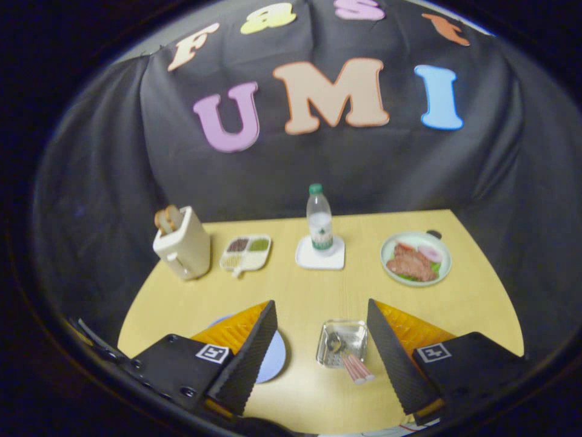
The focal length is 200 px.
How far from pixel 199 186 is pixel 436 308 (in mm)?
963

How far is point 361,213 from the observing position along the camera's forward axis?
2.426ft

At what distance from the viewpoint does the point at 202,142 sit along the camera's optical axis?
669 millimetres

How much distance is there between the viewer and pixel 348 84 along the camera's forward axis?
45.0 cm

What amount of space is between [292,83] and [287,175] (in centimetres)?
38.1

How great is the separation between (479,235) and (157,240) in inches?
47.81

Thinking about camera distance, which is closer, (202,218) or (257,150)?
(257,150)

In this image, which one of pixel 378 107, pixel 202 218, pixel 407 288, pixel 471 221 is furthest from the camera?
pixel 202 218

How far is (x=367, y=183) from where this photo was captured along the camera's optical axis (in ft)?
2.164

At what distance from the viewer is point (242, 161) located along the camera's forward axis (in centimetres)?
70.5

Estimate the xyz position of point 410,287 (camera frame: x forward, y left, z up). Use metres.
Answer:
(0.393, -0.284, -0.194)

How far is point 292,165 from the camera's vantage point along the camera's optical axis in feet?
2.238

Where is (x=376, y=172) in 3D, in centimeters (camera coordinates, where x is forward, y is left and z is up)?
(62.5, -28.8, 18.9)

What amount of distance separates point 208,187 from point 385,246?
730 mm

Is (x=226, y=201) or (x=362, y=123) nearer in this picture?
(x=362, y=123)

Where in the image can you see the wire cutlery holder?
(343, 343)

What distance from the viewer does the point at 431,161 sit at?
0.536m

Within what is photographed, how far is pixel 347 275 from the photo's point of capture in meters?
0.480
